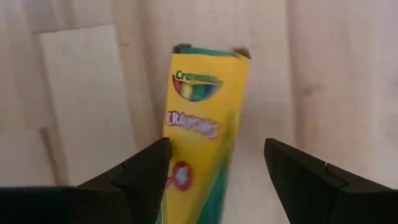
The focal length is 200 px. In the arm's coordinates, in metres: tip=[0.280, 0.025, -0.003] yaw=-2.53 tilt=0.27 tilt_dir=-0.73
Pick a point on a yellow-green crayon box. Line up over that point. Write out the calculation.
Yellow-green crayon box: at (199, 118)
Where the gripper would land: (219, 149)
Offset right in the picture ~ -0.010 m
Offset up in the picture ~ 0.017 m
Picture right, in the arm's axes = (cos(yaw), sin(yaw)) = (cos(-2.53), sin(-2.53)) = (-0.819, -0.574)
Picture up, in the arm's axes = (-sin(yaw), cos(yaw)) = (0.574, -0.819)
Move = offset right * picture right + offset up * picture up = -0.010 * (-0.819, -0.574) + 0.017 * (0.574, -0.819) = (0.018, -0.008) m
New position = tip + move = (0.280, 0.025) + (0.018, -0.008) = (0.298, 0.017) m
Distance to move = sqrt(0.018**2 + (-0.008)**2) = 0.01970 m
Lined up to begin with (within 0.02 m)? 0.01970 < 0.02, so yes
